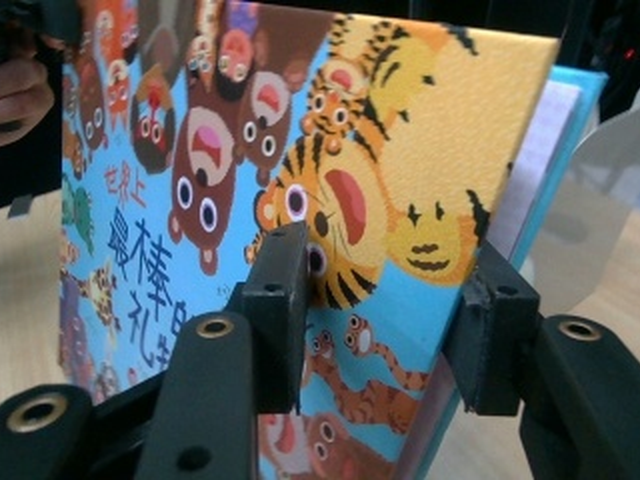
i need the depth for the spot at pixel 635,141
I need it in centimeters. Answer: Somewhere near 23.0 cm.
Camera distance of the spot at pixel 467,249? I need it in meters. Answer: About 0.070 m.
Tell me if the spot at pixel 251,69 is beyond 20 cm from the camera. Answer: no
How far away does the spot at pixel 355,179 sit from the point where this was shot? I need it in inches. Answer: Its depth is about 3.3 in.
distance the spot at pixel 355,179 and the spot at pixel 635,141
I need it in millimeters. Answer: 223 mm or so.
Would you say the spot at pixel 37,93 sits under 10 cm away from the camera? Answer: no
